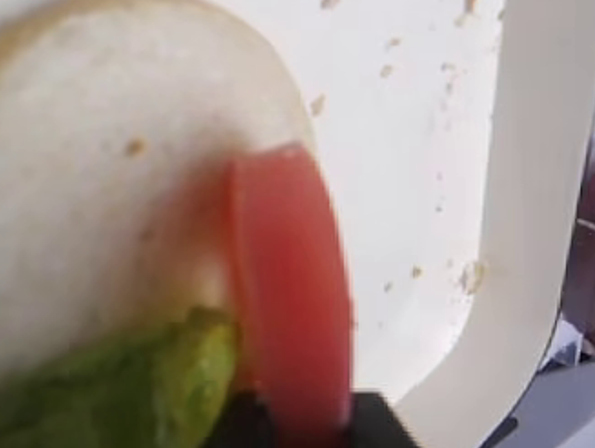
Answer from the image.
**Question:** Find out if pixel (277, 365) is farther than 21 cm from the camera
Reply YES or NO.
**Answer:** NO

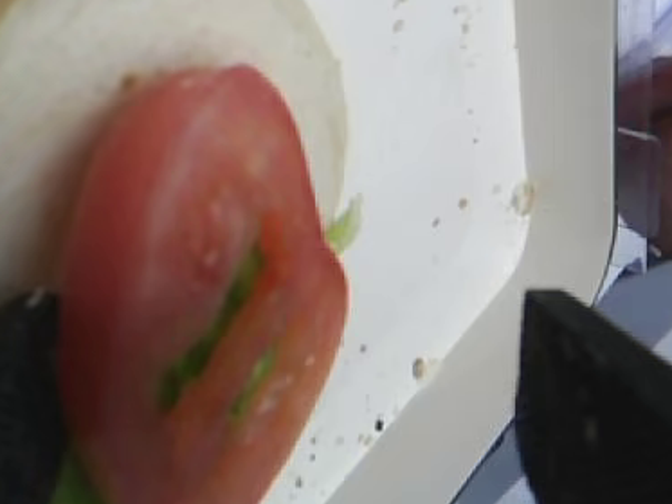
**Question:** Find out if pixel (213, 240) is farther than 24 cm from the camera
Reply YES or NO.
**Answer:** NO

